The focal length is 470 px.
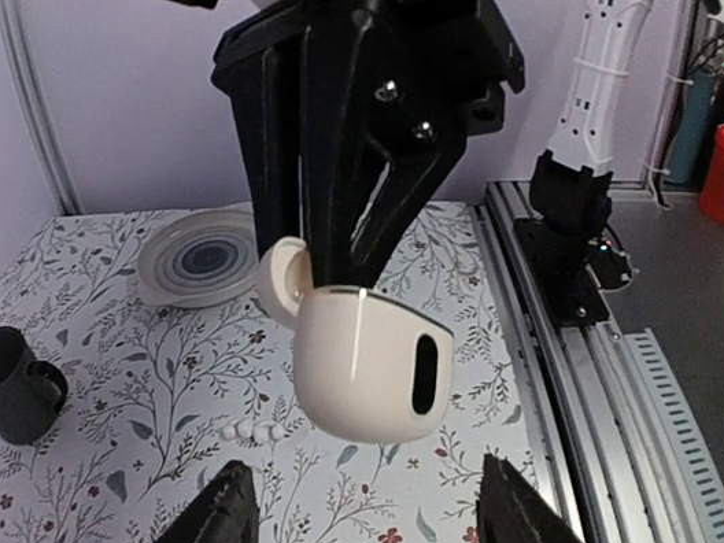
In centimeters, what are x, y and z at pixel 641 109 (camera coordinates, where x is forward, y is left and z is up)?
(61.8, -44.2, 25.2)

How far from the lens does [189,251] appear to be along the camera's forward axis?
58.7cm

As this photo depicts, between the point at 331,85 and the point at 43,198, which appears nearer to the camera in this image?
the point at 331,85

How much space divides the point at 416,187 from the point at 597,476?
1.070ft

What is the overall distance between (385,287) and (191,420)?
25.8 centimetres

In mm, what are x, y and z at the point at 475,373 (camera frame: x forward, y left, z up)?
(432, -108, -98)

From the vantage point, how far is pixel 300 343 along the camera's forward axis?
9.7cm

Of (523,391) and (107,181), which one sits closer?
(523,391)

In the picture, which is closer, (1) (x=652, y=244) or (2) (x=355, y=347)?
(2) (x=355, y=347)

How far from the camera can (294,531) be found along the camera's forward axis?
1.049 feet

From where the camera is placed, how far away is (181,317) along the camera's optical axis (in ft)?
1.662

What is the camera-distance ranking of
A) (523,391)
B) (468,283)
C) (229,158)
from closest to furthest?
(523,391) < (468,283) < (229,158)

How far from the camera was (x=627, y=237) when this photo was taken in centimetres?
58.2

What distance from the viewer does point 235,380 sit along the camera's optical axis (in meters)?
0.437

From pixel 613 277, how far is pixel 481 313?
183mm

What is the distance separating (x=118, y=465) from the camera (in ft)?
1.174

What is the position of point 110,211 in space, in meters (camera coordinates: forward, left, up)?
(0.760, 0.456, 0.103)

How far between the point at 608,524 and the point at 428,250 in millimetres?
384

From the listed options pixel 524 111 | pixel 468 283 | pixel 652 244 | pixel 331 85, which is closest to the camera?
pixel 331 85

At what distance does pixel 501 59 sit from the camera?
13.1cm

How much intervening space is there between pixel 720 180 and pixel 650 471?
511mm

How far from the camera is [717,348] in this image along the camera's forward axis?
0.417m

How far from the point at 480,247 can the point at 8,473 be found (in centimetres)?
60.9
